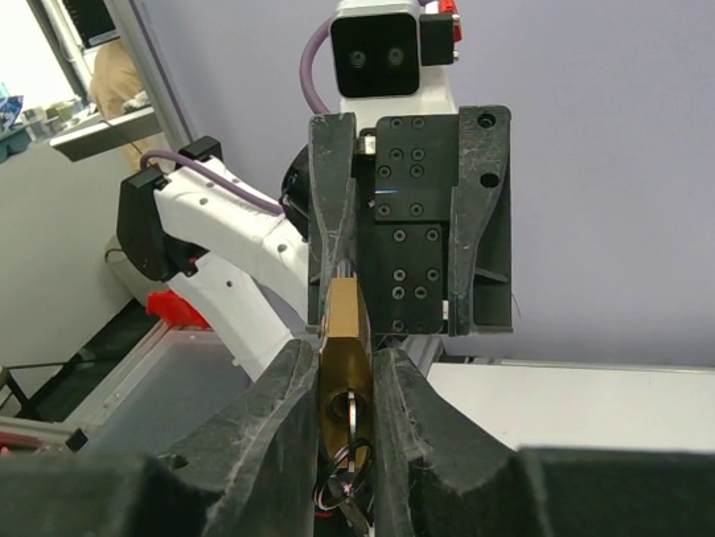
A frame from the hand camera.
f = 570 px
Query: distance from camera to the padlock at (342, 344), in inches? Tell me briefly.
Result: Around 5.2 inches.
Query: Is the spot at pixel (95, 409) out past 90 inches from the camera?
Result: no
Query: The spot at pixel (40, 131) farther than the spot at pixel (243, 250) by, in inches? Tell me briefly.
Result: Roughly 81.0 inches farther from the camera.
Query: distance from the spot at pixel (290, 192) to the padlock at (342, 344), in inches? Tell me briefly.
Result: Estimated: 9.6 inches.
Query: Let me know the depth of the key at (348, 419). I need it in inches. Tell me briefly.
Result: Approximately 5.1 inches.
